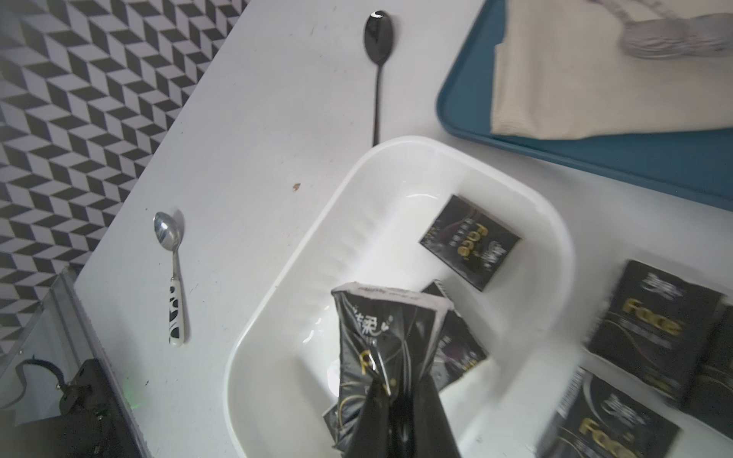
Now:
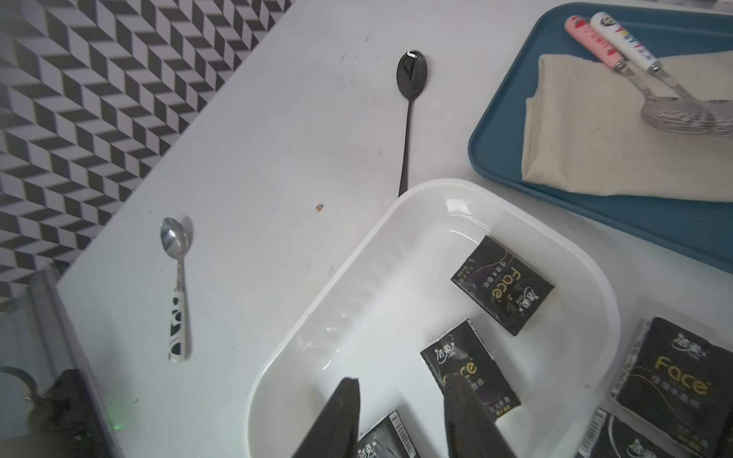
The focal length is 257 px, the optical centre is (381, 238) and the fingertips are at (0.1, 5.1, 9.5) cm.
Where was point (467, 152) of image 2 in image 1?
[435, 111]
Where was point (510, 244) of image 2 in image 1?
[477, 200]
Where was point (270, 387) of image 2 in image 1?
[248, 359]
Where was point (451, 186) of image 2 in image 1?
[411, 145]
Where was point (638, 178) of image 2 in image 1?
[614, 115]
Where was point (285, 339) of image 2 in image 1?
[257, 310]
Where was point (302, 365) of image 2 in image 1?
[281, 338]
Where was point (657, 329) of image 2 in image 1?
[630, 272]
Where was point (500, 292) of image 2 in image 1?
[466, 249]
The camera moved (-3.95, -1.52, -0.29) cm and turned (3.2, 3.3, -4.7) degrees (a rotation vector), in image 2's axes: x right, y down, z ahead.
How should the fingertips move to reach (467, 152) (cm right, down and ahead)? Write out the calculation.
In image 1: (435, 111)
Lens distortion: small
Corrected for the turn = (435, 111) rotated by (-3.2, -3.3, 4.7) degrees = (428, 134)
Disparity in x = 428 - 467 = -39 px
Pixels from centre = 428 - 381 = 47 px
Depth = (focal length * move right - pixels from centre * move ahead) / disparity = (257 * (-3.95) - 47 * (-0.29)) / (-39) = (-1015.15 - (-13.63)) / (-39) = -1001.52 / (-39) = 25.7 cm
Right of the camera ≈ 8.6 cm
Down from the camera ≈ -8.0 cm
Offset = (right, down, depth) - fingertips = (8.6, -8.0, 25.7) - (0.1, 5.1, 9.5) = (8.5, -13.1, 16.2) cm
Would the fingertips close on that exact spot? no
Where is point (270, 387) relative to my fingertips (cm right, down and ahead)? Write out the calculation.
In image 1: (248, 359)
Lens distortion: small
Corrected for the turn = (248, 359) rotated by (-3.2, -3.3, 4.7) degrees = (214, 369)
Disparity in x = 214 - 270 = -56 px
Pixels from centre = 214 - 381 = -167 px
Depth = (focal length * move right - pixels from centre * move ahead) / disparity = (257 * (-3.95) - (-167) * (-0.29)) / (-56) = (-1015.15 - 48.43) / (-56) = -1063.58 / (-56) = 19.0 cm
Right of the camera ≈ -8.4 cm
Down from the camera ≈ 10.3 cm
Offset = (right, down, depth) - fingertips = (-8.4, 10.3, 19.0) - (0.1, 5.1, 9.5) = (-8.5, 5.2, 9.5) cm
Would the fingertips close on that exact spot? no
